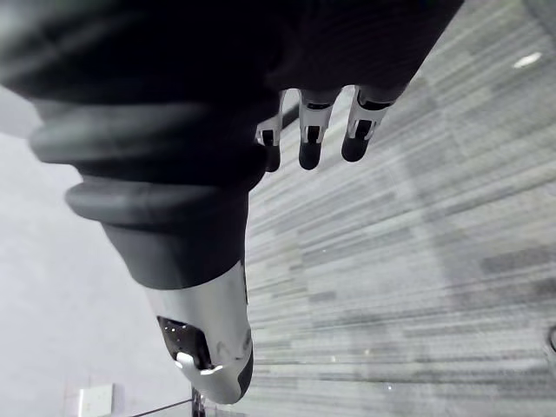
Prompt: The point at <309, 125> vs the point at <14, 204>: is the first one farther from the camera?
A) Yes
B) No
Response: B

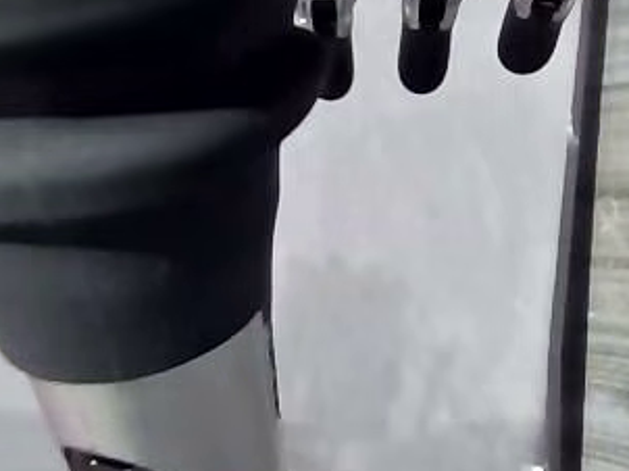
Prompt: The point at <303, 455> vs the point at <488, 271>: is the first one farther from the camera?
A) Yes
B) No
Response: B

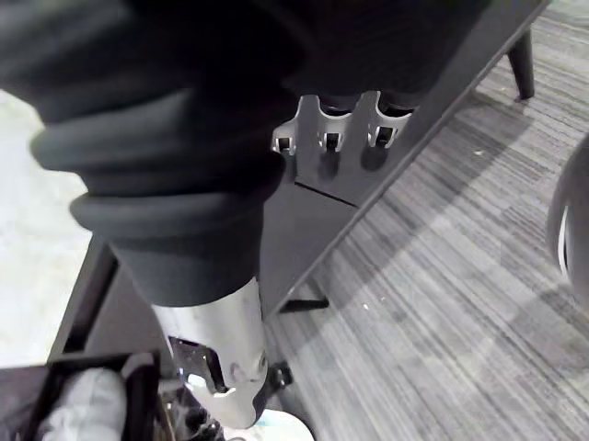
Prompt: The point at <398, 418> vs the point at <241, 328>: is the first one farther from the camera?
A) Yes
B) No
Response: A

